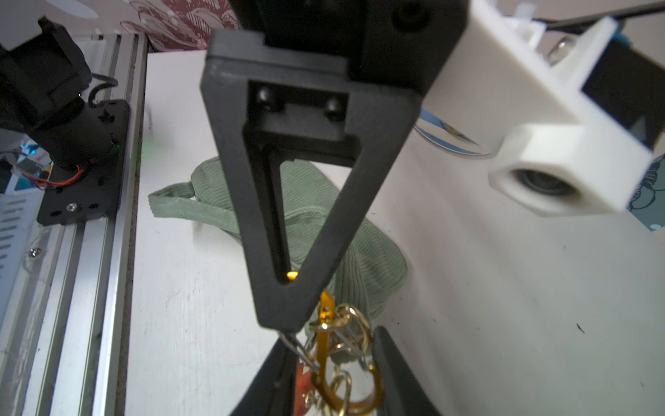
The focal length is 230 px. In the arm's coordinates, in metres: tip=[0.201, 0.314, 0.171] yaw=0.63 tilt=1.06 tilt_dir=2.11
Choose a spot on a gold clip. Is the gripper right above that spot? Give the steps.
Gold clip: at (321, 356)
Spot straight below the gripper: (310, 357)
Gap right in the picture ≈ -0.006 m (as if seen from straight overhead; perspective puts the point's pixel right of the landing spot)
Gap up in the picture ≈ -0.005 m
Picture right, in the arm's axes = (cos(yaw), sin(yaw)) = (cos(0.63), sin(0.63)) = (0.808, 0.589)
Picture up, in the arm's axes = (-sin(yaw), cos(yaw)) = (-0.589, 0.808)
Move = gap right · picture right + gap up · picture up = -0.006 · (0.808, 0.589) + (-0.005) · (-0.589, 0.808) = (-0.002, -0.008) m
Goal = tip + move = (0.201, 0.314) + (-0.002, -0.008) = (0.199, 0.306) m
Length of the move = √((-0.002)² + (-0.008)²) = 0.008 m
Lined up (within 0.02 m)? 0.008 < 0.02, so yes
